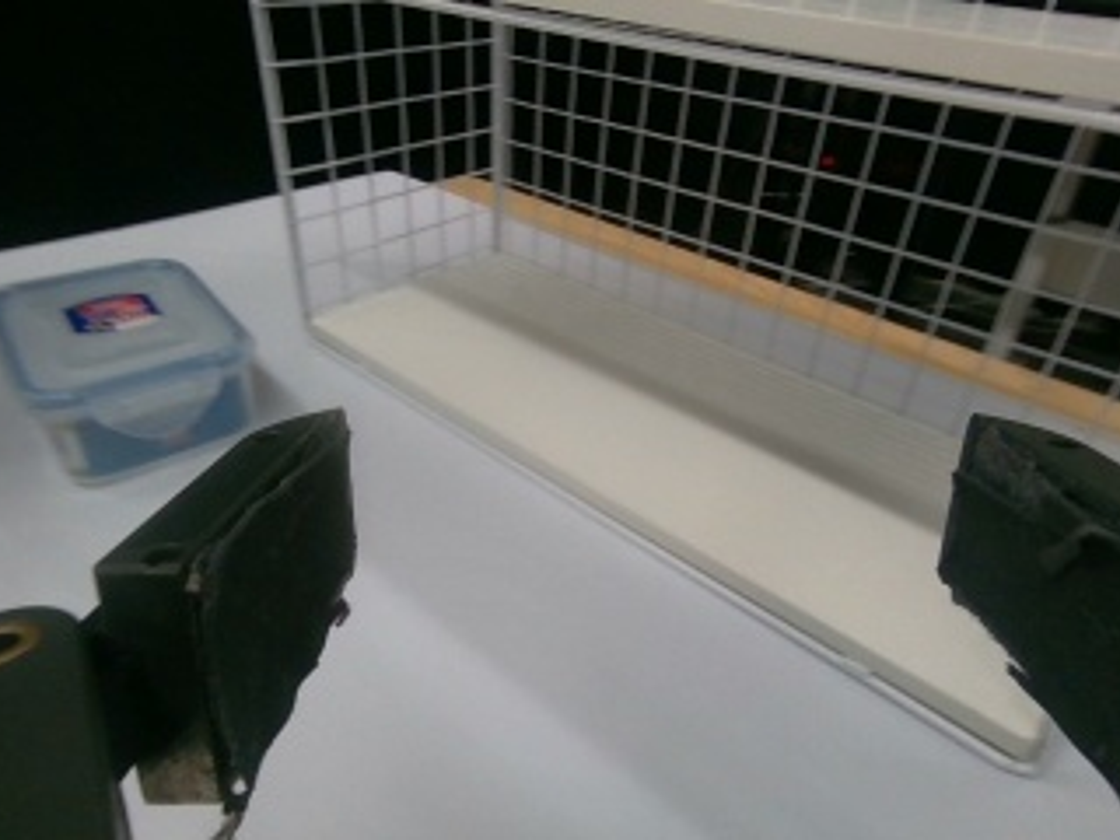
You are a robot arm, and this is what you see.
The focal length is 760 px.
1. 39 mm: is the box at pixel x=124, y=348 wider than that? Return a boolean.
True
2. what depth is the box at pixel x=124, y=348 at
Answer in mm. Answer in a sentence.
The depth is 321 mm.
